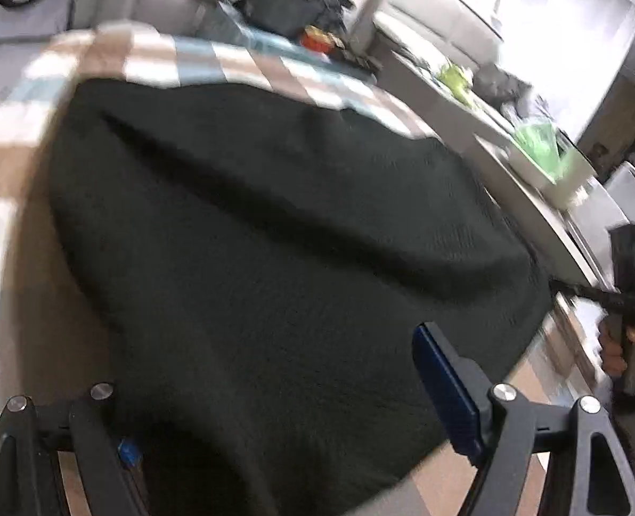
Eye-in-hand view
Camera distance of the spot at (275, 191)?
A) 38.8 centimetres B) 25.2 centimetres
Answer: B
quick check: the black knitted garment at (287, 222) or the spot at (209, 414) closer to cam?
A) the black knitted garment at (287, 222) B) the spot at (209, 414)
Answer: B
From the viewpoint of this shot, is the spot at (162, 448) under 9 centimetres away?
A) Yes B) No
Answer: B
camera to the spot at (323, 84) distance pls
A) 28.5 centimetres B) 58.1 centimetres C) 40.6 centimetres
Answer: B
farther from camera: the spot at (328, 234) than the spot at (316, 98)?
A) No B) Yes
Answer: A
